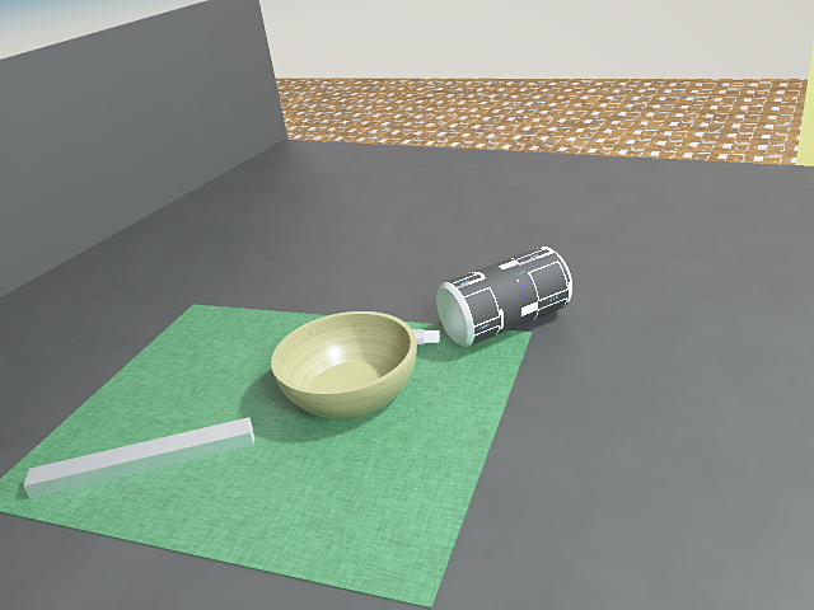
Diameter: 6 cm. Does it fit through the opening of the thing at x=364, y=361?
yes
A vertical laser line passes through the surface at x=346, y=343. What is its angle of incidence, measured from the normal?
about 59 degrees
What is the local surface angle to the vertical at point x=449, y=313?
about 0 degrees
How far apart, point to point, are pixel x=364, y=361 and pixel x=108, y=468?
about 24 cm
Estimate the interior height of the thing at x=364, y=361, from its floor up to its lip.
about 4 cm
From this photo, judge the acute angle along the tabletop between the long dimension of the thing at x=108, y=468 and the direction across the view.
about 13 degrees
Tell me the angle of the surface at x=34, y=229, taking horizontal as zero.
about 90 degrees
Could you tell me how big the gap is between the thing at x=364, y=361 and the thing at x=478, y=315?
about 5 cm
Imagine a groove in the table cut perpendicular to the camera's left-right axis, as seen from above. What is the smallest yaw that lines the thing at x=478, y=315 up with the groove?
about 66 degrees
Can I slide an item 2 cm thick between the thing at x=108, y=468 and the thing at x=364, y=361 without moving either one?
yes
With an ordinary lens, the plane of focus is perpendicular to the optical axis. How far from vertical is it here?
about 30 degrees
